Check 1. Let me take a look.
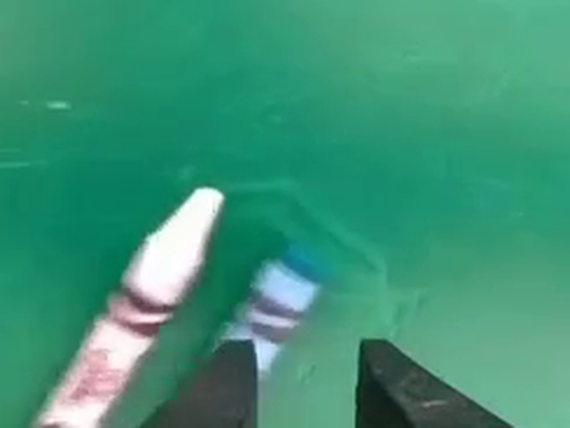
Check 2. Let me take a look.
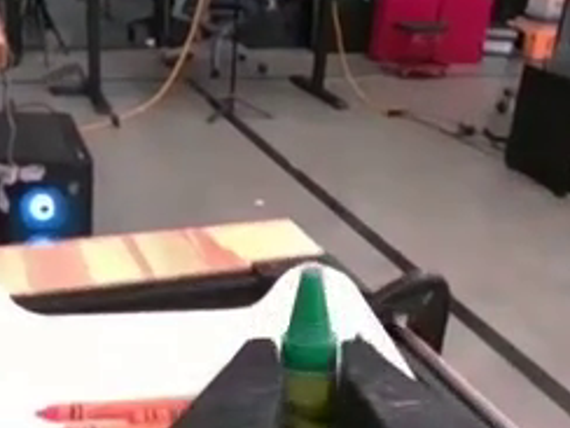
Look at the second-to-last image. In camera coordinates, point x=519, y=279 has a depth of thirteen centimetres.
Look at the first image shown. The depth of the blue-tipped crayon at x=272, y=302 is thirteen centimetres.
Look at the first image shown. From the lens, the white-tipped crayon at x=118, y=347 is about twelve centimetres away.
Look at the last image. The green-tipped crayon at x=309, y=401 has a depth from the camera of ten centimetres.
